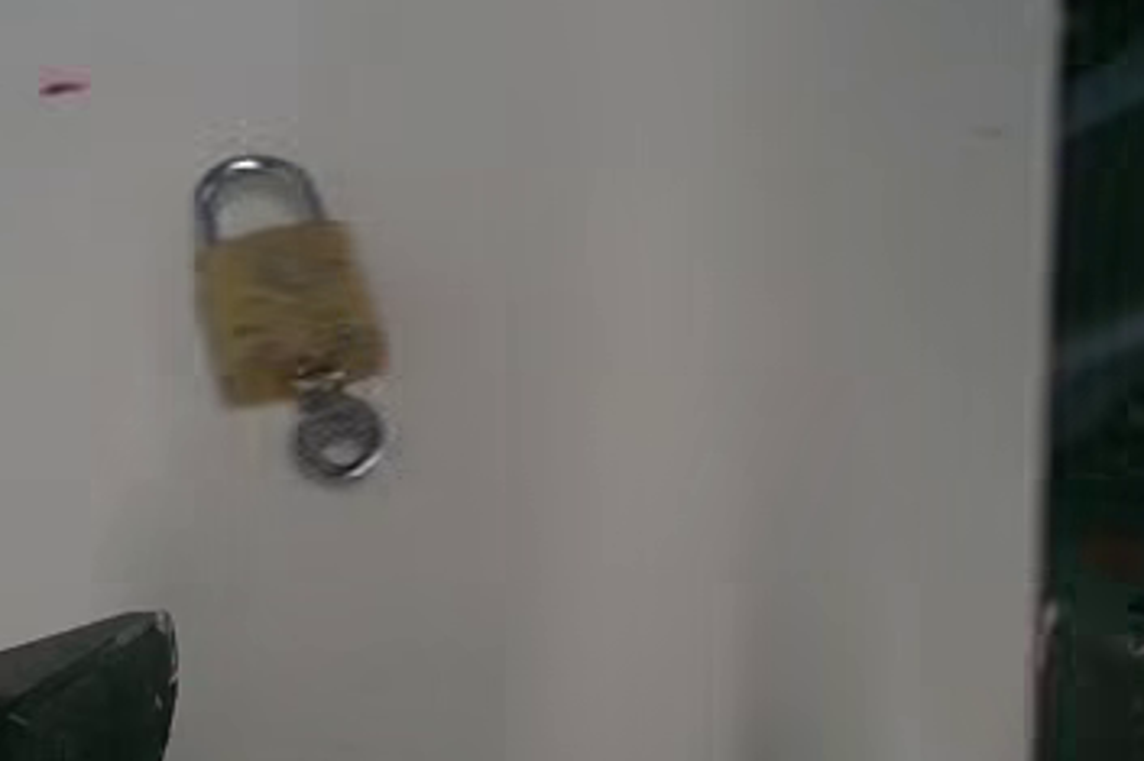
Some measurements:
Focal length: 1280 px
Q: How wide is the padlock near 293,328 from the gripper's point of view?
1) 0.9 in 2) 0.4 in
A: 1
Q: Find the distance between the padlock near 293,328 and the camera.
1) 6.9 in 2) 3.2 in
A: 1
